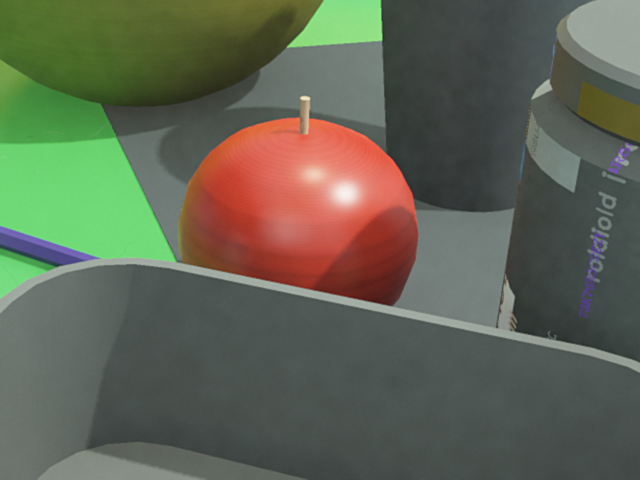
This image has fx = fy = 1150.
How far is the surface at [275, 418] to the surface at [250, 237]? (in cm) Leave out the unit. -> 5.0
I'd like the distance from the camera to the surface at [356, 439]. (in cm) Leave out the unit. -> 27.1
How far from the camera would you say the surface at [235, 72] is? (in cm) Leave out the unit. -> 46.3
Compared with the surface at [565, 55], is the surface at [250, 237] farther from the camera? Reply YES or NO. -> YES
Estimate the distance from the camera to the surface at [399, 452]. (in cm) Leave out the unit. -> 26.9
